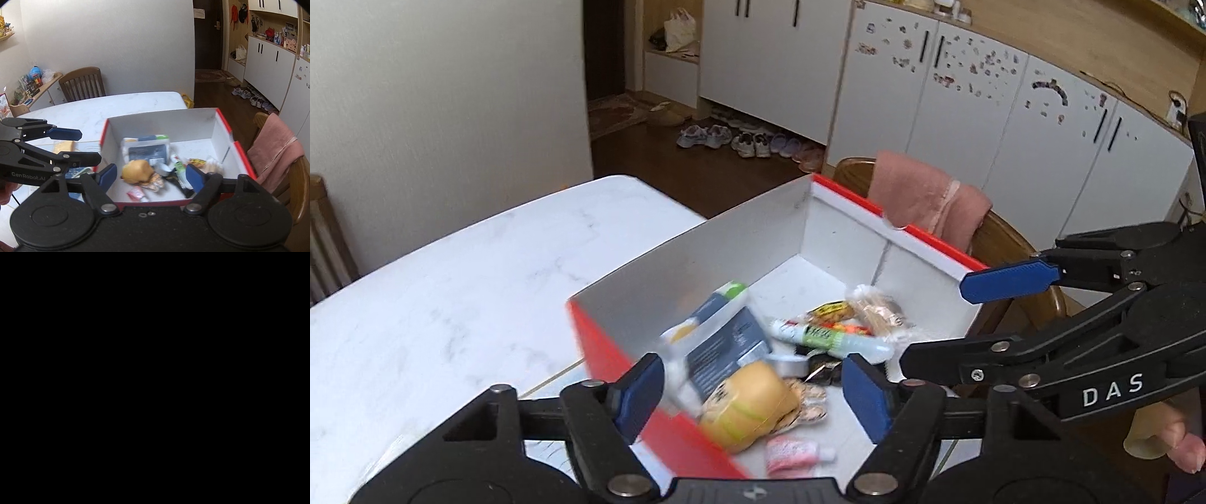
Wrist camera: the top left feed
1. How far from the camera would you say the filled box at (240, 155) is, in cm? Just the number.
22.5
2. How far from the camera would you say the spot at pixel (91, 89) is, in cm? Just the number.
122.4
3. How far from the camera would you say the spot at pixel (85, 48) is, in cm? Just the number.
101.4
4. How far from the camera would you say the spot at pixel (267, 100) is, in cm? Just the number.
162.0
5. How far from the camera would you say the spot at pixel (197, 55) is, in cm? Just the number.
248.1
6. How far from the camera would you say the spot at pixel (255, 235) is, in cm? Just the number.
3.2
